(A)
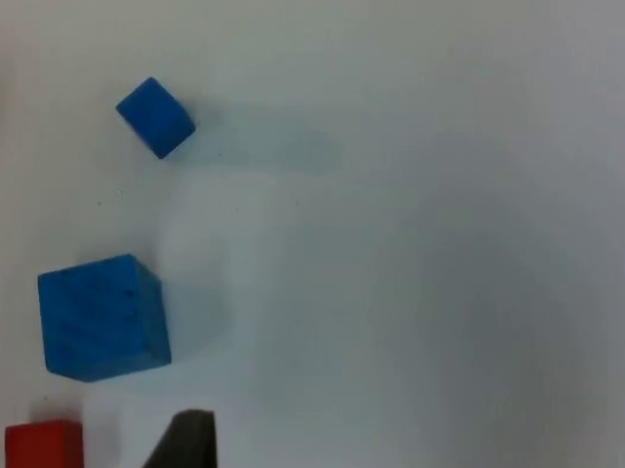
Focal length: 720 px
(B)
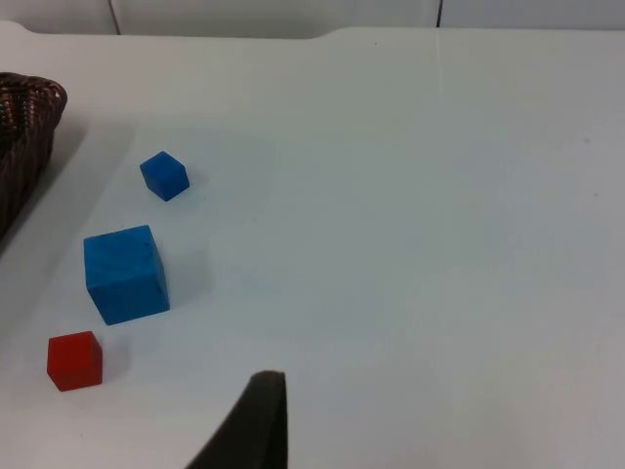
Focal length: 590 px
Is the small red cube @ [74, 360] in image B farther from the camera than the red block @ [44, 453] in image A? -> yes
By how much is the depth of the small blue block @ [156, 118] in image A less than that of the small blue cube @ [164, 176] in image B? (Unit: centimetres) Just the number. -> 13.0
